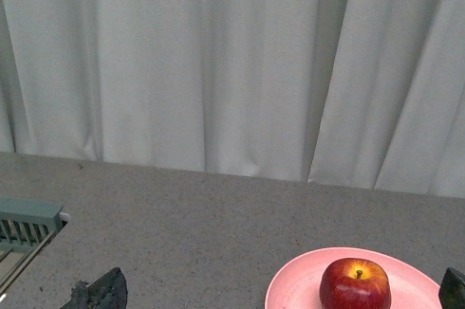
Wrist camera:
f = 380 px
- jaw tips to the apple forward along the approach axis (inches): 8.7
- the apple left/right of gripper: right
